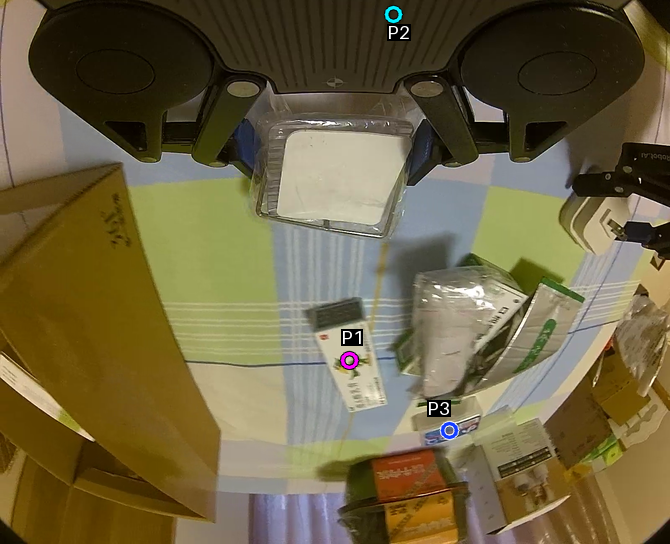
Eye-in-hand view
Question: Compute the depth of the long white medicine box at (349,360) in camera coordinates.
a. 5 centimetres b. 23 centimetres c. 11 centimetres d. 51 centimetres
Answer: b

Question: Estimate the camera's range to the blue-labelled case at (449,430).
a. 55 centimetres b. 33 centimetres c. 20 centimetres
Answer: b

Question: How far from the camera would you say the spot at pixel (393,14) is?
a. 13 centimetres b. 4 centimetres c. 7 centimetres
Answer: b

